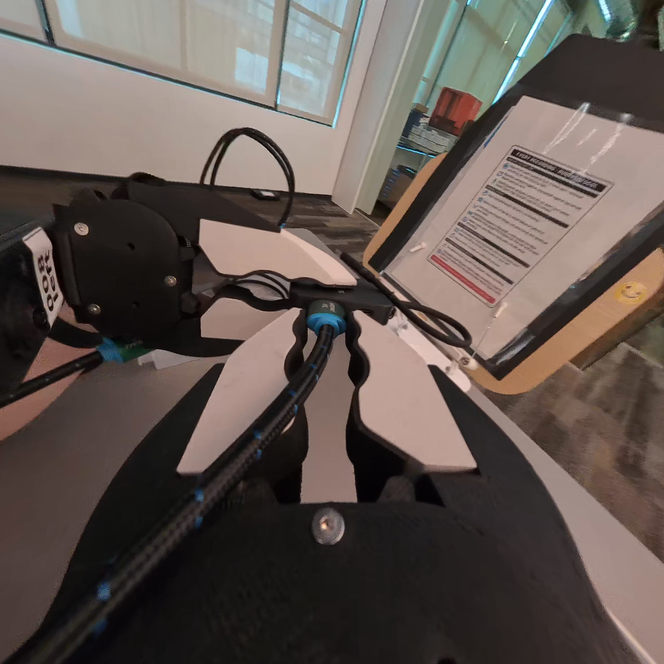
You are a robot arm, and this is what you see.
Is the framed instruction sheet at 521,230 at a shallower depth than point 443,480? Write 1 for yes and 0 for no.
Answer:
0
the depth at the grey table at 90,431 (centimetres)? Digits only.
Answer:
31.7
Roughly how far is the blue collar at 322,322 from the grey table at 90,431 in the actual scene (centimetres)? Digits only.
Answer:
34.8
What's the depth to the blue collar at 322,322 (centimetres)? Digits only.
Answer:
13.3
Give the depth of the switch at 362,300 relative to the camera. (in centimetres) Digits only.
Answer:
16.2
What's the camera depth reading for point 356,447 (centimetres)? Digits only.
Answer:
7.6
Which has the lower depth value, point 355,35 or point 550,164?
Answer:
point 550,164
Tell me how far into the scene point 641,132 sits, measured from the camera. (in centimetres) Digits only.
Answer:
29.6
